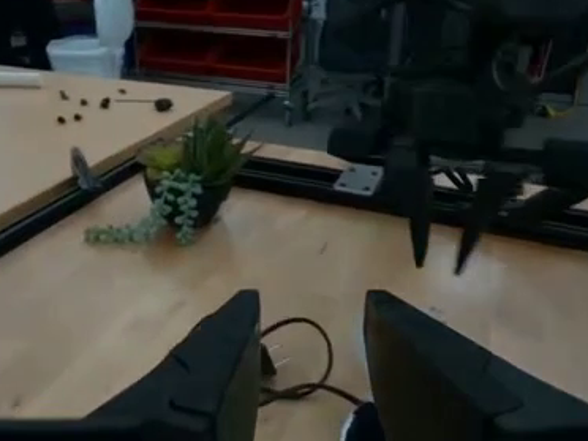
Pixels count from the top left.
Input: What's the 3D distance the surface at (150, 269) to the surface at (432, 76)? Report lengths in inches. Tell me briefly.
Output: My estimate is 12.8 inches.
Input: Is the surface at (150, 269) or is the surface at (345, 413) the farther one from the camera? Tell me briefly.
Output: The surface at (150, 269) lies farther out.
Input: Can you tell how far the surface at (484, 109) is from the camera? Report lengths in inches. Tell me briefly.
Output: Somewhere near 12.4 inches.
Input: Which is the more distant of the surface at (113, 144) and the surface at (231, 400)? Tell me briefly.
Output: I think the surface at (113, 144).
